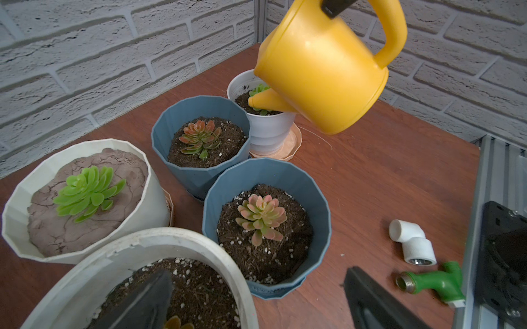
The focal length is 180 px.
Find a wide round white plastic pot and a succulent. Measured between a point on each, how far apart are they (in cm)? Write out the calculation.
Wide round white plastic pot: at (151, 215), depth ~ 22.0 cm
Succulent: at (264, 216), depth ~ 22.4 cm
Offset across the image ~ 13.5 cm
Depth offset = 22.4 - 22.0 = 0.4 cm
Distance = sqrt(offset across the image**2 + depth offset**2) = sqrt(13.5**2 + 0.4**2) = 13.5 cm
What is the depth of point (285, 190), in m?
0.264
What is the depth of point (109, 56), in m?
0.398
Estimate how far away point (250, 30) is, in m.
0.664
